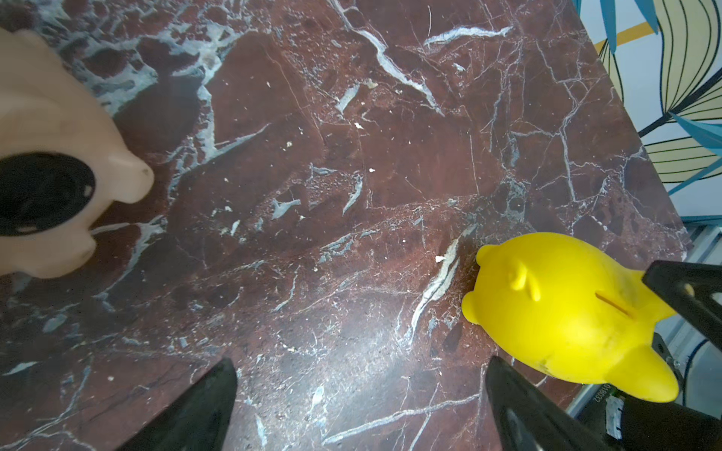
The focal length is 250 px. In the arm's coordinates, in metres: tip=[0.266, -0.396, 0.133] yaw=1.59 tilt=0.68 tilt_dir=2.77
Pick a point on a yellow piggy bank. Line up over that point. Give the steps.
Yellow piggy bank: pixel (568, 311)
Going straight down, the gripper lands at: (317, 313)
Gap right in the image ≈ 0.144 m
Gap up in the image ≈ 0.008 m
Image right, in the arm's axes = (cos(yaw), sin(yaw)) = (cos(1.59), sin(1.59)) = (-0.019, 1.000)
Image up, in the arm's axes = (-sin(yaw), cos(yaw)) = (-1.000, -0.019)
Move = gap right × image right + gap up × image up = 0.144 × (-0.019, 1.000) + 0.008 × (-1.000, -0.019) = (-0.011, 0.144) m
Goal = tip + move = (0.266, -0.396) + (-0.011, 0.144) = (0.255, -0.252) m
Distance to move = √((-0.011)² + 0.144²) = 0.144 m
Lined up before moving (within 0.02 m)? 0.144 ≥ 0.02, so no
